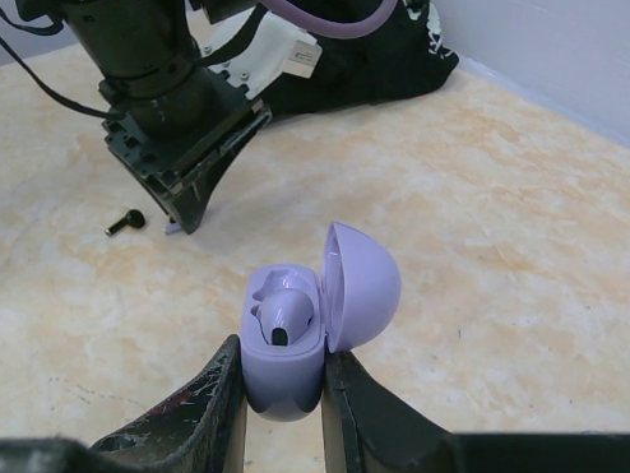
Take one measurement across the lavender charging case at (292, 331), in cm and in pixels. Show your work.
Real size ≈ 4.7 cm
Edge pixels: (245, 384), (373, 240)
Size in the image = √((373 − 245)² + (384 − 240)²) = 193 px
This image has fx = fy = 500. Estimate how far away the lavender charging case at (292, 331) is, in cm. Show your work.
Depth = focal length × real size ÷ size in the image = 500 × 4.7 ÷ 193 = 12.2 cm
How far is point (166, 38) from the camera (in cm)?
26.4
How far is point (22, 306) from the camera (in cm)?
35.8
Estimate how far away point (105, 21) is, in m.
0.239
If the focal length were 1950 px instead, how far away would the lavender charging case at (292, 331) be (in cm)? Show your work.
Depth = focal length × real size ÷ size in the image = 1950 × 4.7 ÷ 193 = 47.5 cm
